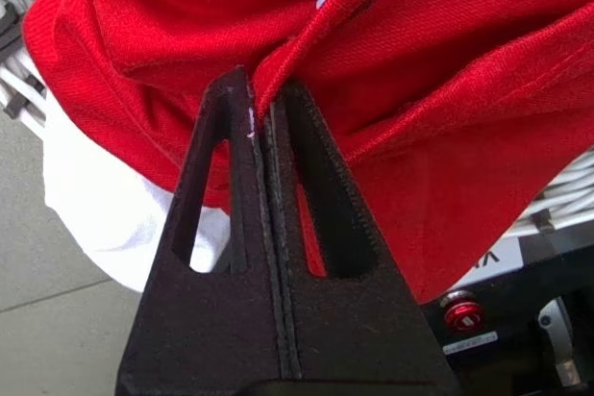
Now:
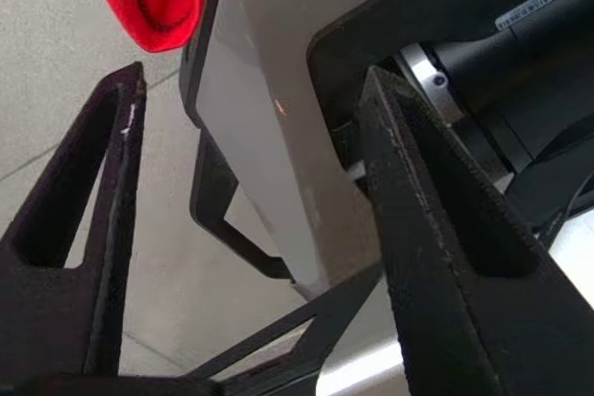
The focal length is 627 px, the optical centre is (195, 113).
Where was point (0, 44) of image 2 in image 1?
out of view
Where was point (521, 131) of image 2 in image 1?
out of view
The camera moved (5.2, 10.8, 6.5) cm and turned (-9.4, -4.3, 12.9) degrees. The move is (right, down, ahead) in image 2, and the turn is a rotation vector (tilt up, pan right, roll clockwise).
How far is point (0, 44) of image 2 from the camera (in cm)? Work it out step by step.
Same point in image 1: out of view, so can't triangulate
Depth: about 65.7 cm
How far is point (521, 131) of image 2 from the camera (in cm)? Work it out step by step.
Same point in image 1: out of view, so can't triangulate
Depth: about 32.6 cm
